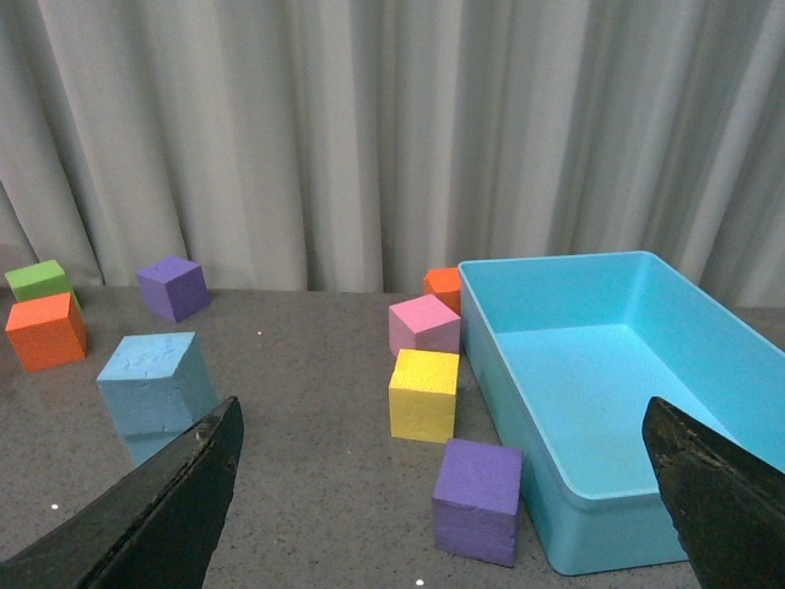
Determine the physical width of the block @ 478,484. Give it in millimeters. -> Something like 58 millimeters.
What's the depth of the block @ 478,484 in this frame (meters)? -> Estimated at 0.345 meters.
